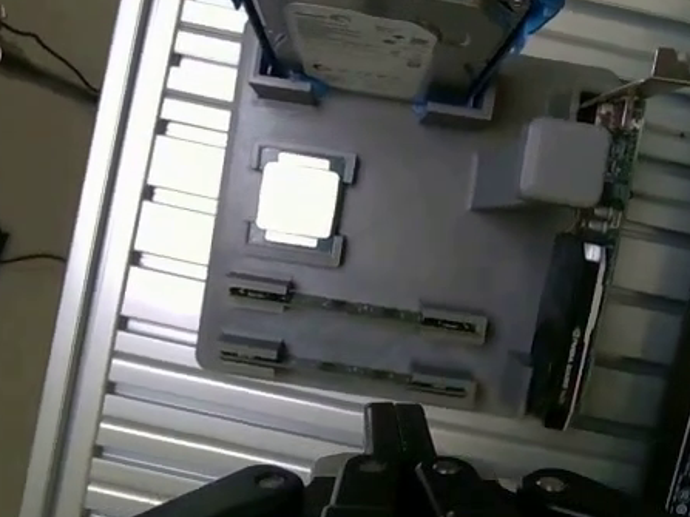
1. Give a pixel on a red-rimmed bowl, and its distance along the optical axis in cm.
red-rimmed bowl not visible
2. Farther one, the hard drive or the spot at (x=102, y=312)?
spot at (x=102, y=312)
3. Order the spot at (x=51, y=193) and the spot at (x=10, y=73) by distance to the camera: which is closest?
spot at (x=10, y=73)
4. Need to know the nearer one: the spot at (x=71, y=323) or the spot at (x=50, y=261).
spot at (x=71, y=323)
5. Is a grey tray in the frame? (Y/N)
Y
